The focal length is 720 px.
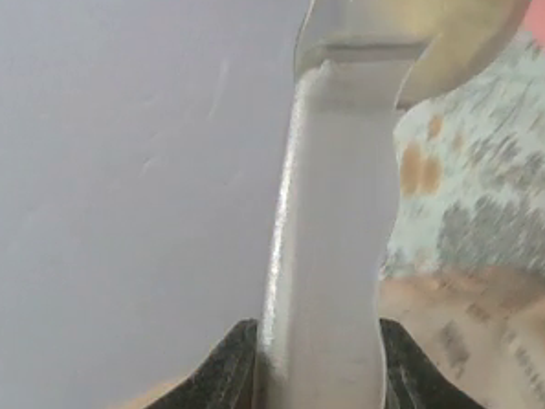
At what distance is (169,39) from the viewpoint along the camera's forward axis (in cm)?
68.8

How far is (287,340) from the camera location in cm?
12.7

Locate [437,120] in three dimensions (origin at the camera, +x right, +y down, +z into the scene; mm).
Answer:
(129, -65, 558)

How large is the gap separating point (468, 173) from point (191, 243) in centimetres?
33.6

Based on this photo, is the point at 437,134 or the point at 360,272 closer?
the point at 360,272

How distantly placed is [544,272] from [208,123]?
0.399 m

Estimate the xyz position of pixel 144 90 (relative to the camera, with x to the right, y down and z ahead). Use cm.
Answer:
(-12.0, -10.6, 69.6)

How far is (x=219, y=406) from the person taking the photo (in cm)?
9.7

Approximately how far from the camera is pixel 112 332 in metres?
0.758

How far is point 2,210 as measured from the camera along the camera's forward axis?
0.701 m

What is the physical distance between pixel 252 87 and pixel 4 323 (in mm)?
340

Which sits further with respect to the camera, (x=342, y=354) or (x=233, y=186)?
(x=233, y=186)

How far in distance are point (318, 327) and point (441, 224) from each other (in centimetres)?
42.9

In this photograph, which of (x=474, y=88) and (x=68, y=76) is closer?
(x=474, y=88)

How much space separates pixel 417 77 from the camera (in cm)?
13.6

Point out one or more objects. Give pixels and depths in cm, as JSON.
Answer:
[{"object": "handle", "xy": [323, 349], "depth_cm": 12.6}]

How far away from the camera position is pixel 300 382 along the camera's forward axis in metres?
0.124

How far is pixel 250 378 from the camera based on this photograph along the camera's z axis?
0.373 ft
